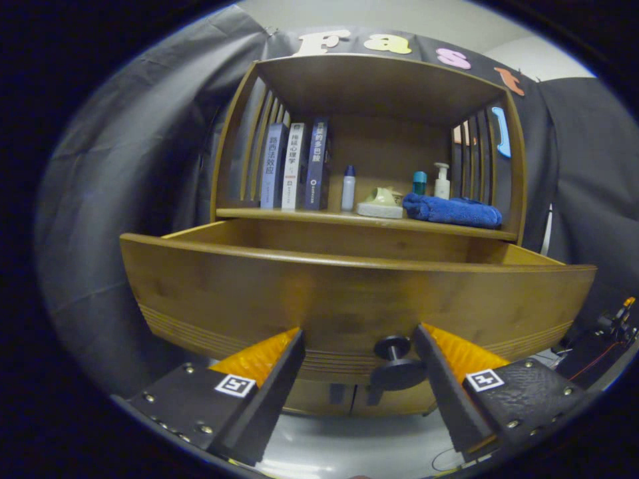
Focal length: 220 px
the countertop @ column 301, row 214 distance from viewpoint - 12.7 in
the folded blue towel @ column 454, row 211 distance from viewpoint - 12.9 in
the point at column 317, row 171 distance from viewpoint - 19.1 in
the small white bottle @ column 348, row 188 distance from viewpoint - 21.5 in
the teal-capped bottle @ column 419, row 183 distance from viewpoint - 20.4 in
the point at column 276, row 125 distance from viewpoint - 18.6 in
